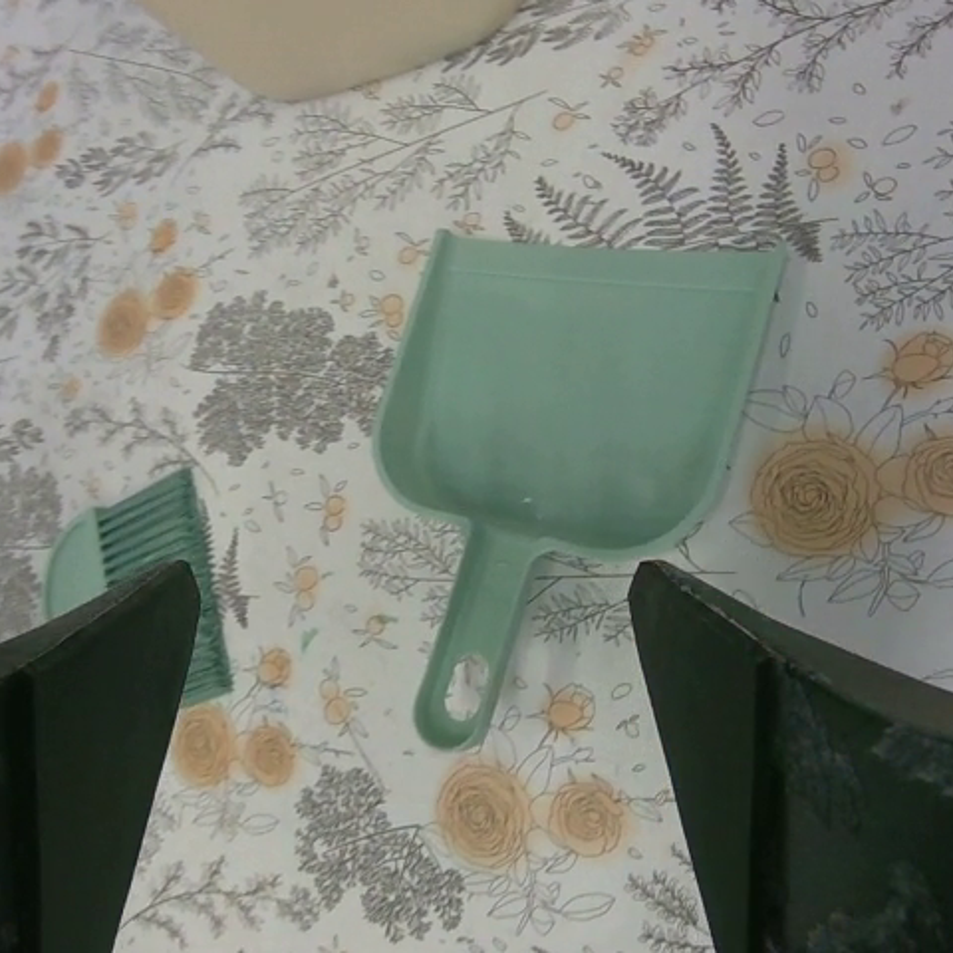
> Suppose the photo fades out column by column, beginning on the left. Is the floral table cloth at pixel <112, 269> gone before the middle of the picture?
yes
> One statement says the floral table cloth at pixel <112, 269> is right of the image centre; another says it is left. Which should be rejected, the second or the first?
the first
